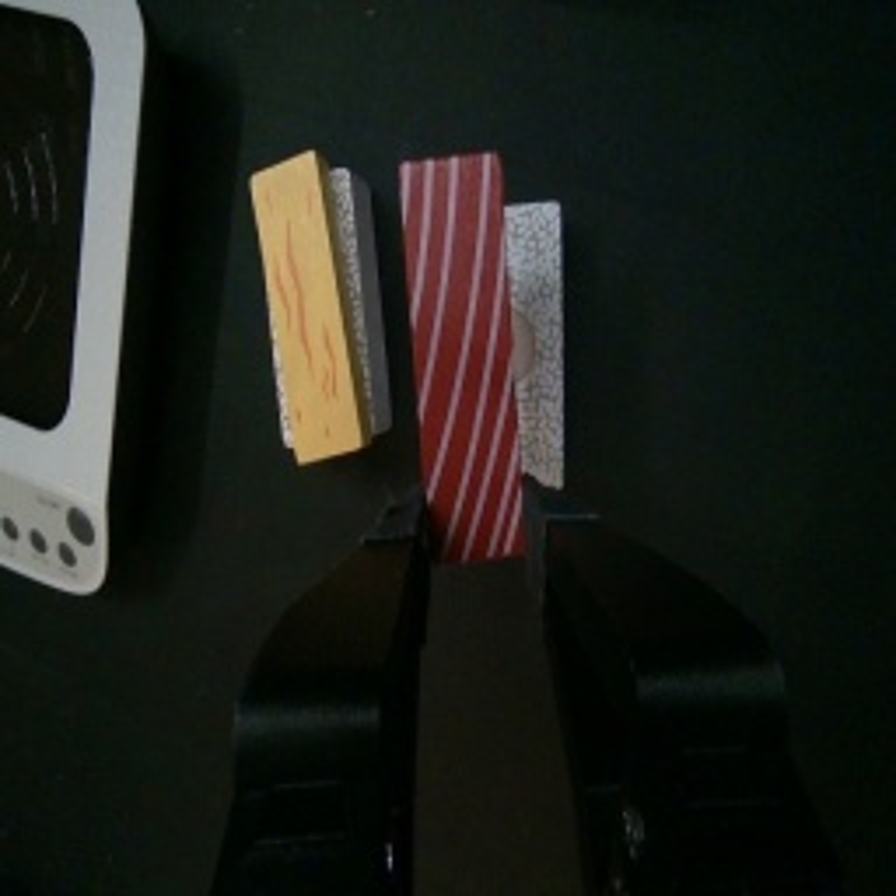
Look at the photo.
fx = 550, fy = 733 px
Please tell me the depth of the white speckled rice block located at (533,337) as seen from the camera. I need it in centimeters.
=> 17.7 centimetres
Which one's nearer, the yellow-orange block located at (309,302) or the salmon located at (460,246)?
=> The salmon
Is the yellow-orange block located at (309,302)'s width bigger than 4.8 centimetres? Return a boolean.
=> False
